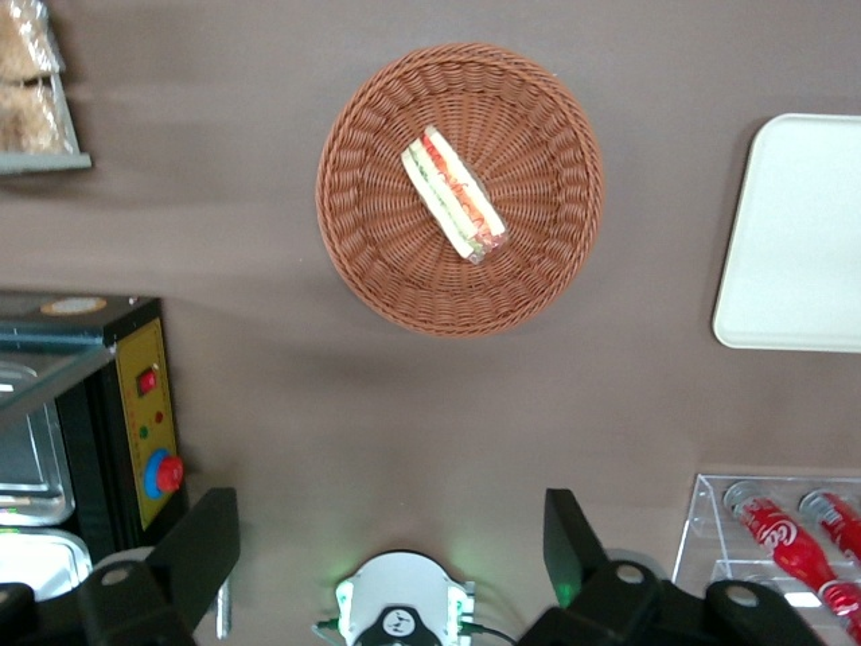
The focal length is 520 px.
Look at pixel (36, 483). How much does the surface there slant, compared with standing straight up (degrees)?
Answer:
87
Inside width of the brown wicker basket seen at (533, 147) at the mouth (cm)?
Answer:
27
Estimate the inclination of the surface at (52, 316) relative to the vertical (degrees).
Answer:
1
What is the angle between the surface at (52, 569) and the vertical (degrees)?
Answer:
89
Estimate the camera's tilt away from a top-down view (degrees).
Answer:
18
